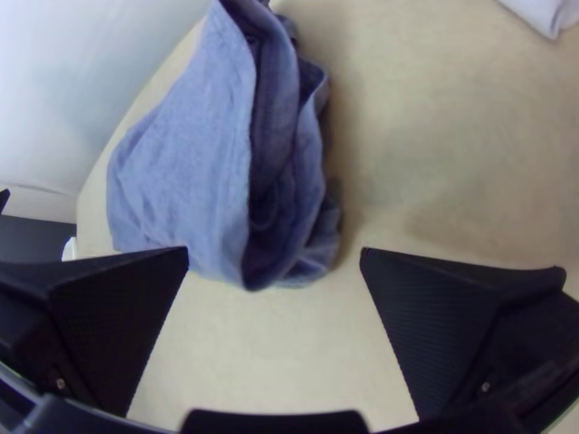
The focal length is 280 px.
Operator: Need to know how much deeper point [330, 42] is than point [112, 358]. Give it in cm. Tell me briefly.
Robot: 10.0 centimeters more distance.
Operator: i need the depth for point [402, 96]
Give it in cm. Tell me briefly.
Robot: Maybe 12.8 centimeters.
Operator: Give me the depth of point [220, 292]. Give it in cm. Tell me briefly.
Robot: Approximately 21.1 centimeters.
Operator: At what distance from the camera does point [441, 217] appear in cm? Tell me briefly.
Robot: 11.7 centimeters from the camera.
